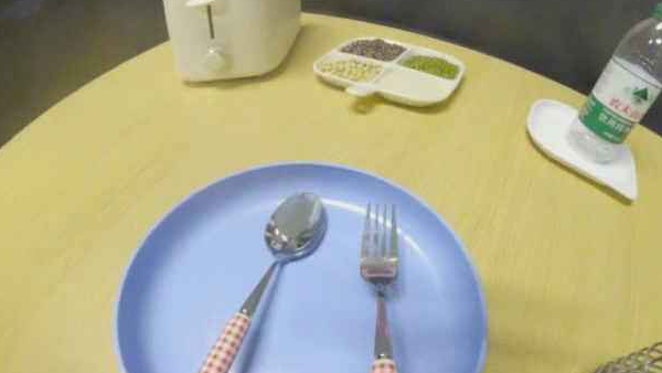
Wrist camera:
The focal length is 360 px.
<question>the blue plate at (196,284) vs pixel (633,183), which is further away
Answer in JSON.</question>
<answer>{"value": "pixel (633,183)"}</answer>
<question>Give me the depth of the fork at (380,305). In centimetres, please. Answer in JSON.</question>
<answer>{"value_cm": 18.6}</answer>
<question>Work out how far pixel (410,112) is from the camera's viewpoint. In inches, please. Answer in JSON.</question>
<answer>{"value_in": 14.2}</answer>
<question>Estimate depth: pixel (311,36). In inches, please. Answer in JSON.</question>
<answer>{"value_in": 20.1}</answer>
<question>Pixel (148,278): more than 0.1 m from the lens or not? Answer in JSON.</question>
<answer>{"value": true}</answer>
